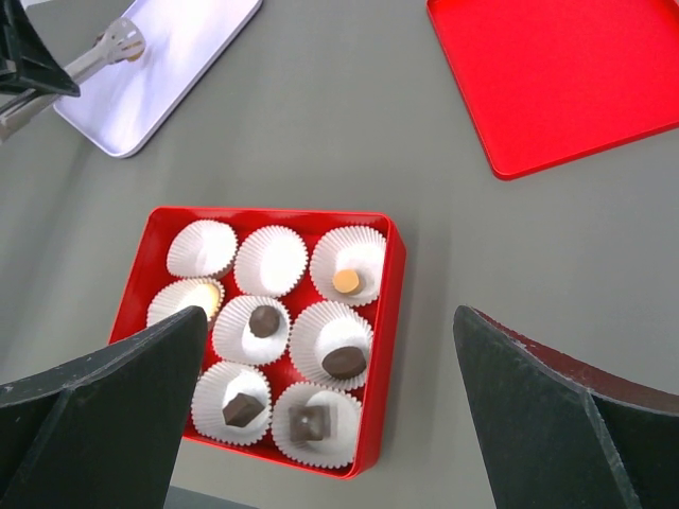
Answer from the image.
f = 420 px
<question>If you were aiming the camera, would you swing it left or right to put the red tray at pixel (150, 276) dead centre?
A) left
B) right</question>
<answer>A</answer>
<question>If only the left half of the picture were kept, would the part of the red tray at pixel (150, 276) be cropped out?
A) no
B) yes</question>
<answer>A</answer>
